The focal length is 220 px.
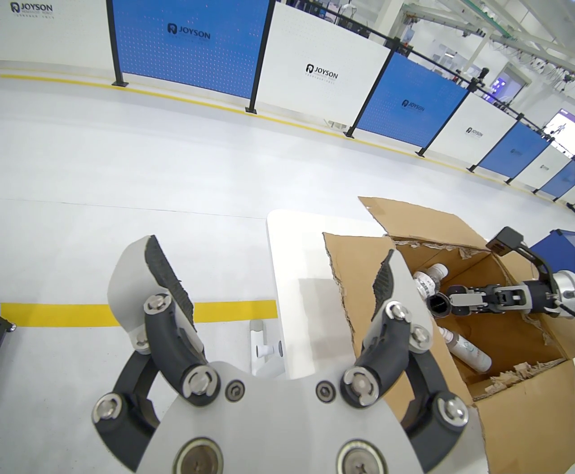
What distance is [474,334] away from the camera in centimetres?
45.0

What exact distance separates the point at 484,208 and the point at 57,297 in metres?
4.375

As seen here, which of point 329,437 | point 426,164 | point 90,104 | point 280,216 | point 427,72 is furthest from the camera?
point 426,164

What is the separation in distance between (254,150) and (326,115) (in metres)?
1.371

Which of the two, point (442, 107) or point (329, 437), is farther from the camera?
point (442, 107)

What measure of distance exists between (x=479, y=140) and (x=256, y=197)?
3791mm

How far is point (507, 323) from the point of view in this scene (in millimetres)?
393

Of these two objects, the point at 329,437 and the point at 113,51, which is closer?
the point at 329,437

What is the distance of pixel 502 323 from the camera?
0.402 meters

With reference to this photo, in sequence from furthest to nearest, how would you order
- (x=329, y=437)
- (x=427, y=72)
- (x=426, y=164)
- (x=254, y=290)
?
(x=426, y=164), (x=427, y=72), (x=254, y=290), (x=329, y=437)

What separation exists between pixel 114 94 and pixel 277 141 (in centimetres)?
168.0

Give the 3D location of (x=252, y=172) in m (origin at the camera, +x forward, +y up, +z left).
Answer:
(1.821, 0.592, 0.231)

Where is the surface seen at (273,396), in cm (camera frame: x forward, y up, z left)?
(7.1, -5.2, 0.2)

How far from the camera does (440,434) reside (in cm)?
6.9

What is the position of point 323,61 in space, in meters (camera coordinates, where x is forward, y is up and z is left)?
(2.313, 2.024, -0.487)

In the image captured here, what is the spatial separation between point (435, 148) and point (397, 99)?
3.547ft

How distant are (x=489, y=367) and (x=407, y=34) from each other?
556.9 cm

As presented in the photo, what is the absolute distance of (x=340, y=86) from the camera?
2528mm

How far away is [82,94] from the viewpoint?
1.842 m

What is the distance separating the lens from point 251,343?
0.967 meters

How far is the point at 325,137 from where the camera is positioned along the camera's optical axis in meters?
2.761

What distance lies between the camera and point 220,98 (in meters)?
2.497

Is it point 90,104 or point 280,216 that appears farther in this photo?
point 90,104
